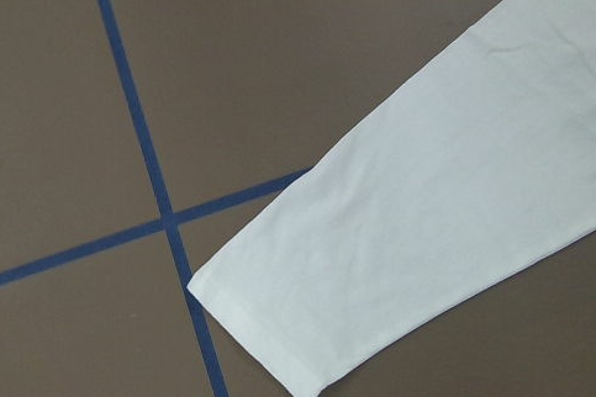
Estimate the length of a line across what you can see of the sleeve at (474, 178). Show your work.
Actual size: about 16.8 cm
Opposite edges: (398, 87), (541, 258)
Size in the image = sqrt((541 - 398)^2 + (258 - 87)^2) = 223 px
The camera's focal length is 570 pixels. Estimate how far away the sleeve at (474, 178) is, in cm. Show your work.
Depth = focal length * actual size / size in the image = 570 * 16.8 / 223 = 42.9 cm
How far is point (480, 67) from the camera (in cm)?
45.0
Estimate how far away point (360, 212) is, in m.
0.437
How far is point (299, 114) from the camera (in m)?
0.452
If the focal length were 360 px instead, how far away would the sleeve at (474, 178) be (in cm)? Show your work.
Depth = focal length * actual size / size in the image = 360 * 16.8 / 223 = 27.1 cm
